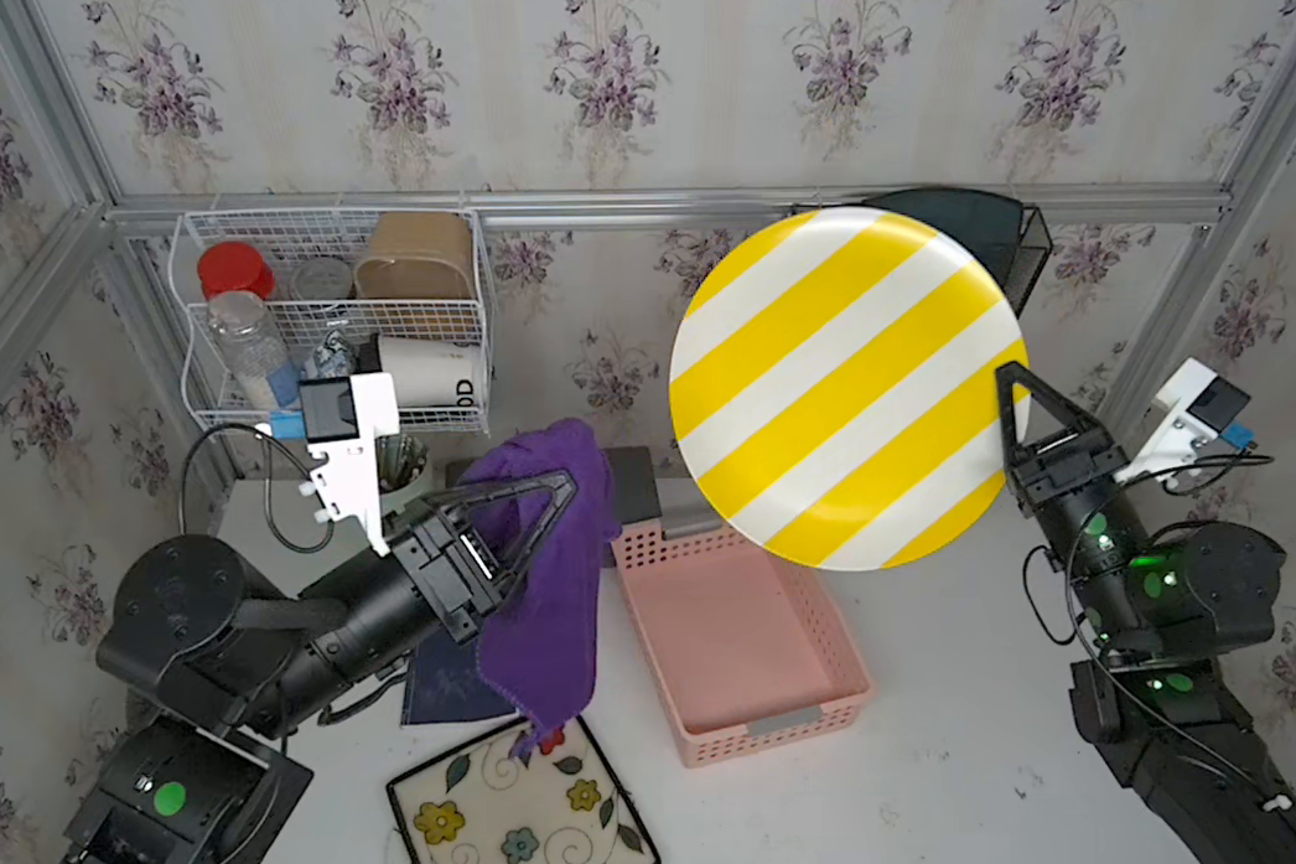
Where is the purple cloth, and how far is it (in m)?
(559, 600), 0.507 m
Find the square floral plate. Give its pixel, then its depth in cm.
(506, 849), 87.8 cm
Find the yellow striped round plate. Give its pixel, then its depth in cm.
(838, 381), 63.8 cm
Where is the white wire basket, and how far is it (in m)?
(275, 296), 0.981 m
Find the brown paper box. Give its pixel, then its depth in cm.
(411, 255), 89.5 cm
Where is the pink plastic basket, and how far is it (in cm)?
(752, 653), 103.2 cm
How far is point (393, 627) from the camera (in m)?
0.46
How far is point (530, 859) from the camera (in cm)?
87.8
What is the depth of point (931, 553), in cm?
63.1
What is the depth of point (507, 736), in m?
0.95
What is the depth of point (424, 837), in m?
0.89
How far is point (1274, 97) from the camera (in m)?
0.89
